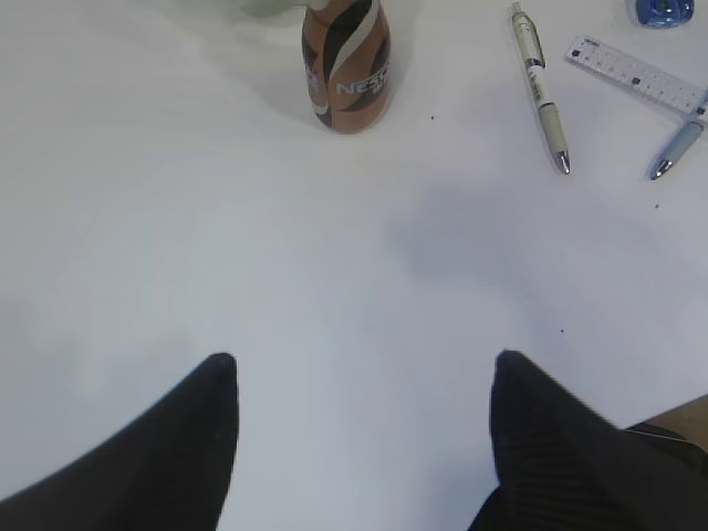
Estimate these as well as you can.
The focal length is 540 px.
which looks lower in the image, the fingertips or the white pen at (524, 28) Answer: The fingertips
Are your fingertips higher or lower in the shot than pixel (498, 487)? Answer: Higher
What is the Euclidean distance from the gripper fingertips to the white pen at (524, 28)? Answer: 39.1 cm
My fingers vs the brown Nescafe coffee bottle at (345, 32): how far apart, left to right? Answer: Left by 0.9 cm
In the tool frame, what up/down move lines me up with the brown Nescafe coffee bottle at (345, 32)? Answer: Up by 7.5 cm
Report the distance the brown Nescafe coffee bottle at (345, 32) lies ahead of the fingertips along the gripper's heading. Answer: 22.5 cm
